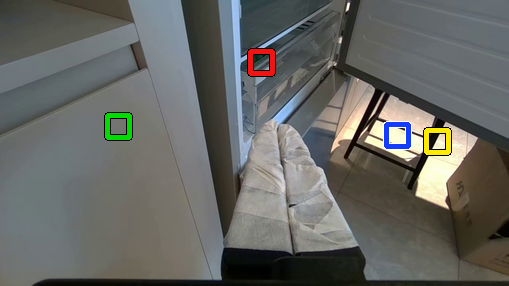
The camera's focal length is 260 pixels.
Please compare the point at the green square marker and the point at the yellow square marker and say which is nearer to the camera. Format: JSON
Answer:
{"value": "point at the green square marker"}
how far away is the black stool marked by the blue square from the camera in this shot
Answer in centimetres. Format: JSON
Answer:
{"value_cm": 175.1}
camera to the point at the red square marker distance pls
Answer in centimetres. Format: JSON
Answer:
{"value_cm": 46.3}
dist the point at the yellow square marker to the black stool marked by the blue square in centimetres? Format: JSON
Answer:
{"value_cm": 24.6}
